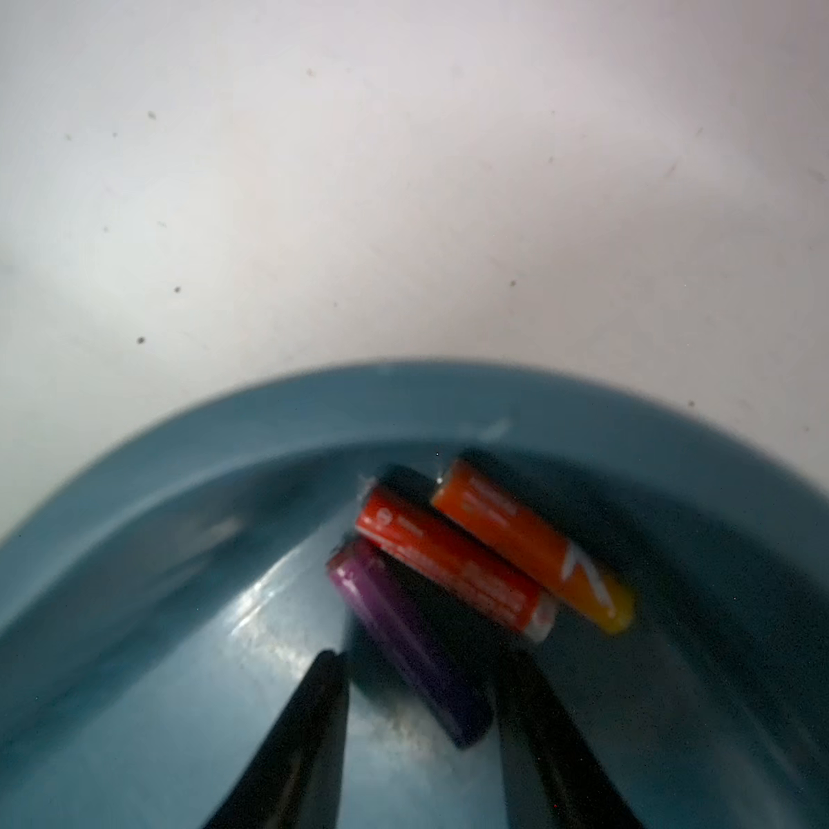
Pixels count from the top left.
### Figure out the distance from the fingertips to the purple battery seen at <371, 591>. Report lengths in cm.
1.8 centimeters.

### How much left-right adjustment before the fingers are lined up with the orange battery seen at <472, 499>? Report lengths in cm.
Right 1.2 centimeters.

### wrist cam: the orange battery seen at <472, 499> above or below the jaws' center line, how far
1: down 3.2 centimeters
2: up 3.2 centimeters
2

### The orange battery seen at <472, 499> — depth?
1: 2.3 centimeters
2: 1.2 centimeters
3: 4.7 centimeters
4: 9.3 centimeters
4

